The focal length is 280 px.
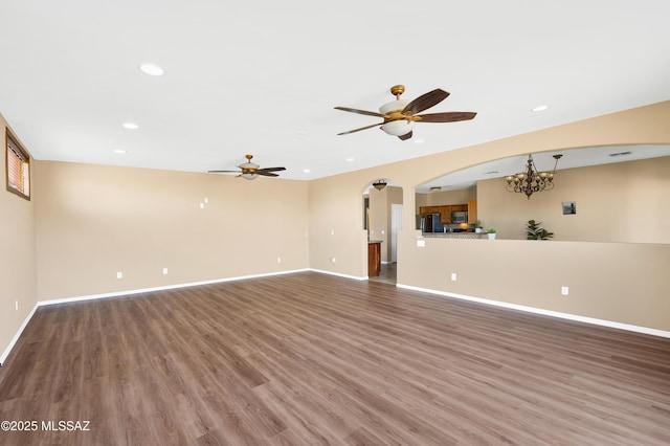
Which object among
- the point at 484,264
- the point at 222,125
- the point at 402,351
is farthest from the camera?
the point at 484,264

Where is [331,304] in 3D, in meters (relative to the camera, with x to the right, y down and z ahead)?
(-0.06, 1.41, 4.94)

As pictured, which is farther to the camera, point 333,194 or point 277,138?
point 333,194

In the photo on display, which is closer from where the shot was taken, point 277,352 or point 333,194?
point 277,352

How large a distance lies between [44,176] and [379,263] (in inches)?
287

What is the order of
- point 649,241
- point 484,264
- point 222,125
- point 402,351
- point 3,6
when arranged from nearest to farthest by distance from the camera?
point 3,6 → point 402,351 → point 222,125 → point 484,264 → point 649,241

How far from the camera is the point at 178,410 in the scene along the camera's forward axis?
2.14 metres

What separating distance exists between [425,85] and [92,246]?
6543 mm

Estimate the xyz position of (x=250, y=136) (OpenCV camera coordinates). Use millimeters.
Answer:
(-1230, -1261, 4137)

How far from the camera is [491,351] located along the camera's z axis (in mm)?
3057

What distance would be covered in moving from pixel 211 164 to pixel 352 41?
4810 millimetres

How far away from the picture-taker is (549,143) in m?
3.95

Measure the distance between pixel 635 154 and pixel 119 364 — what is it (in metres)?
9.06

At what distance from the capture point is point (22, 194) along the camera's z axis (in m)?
4.06

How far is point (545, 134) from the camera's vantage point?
3.97 m

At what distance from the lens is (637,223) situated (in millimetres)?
6125

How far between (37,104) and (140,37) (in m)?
2.00

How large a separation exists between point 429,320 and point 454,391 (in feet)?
5.63

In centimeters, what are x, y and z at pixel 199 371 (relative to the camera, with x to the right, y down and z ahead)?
(-131, 143, 273)

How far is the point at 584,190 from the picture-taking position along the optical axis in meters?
6.83

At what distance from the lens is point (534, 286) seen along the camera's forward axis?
434cm

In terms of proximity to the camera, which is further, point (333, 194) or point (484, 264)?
point (333, 194)

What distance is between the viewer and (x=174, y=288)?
6285 millimetres
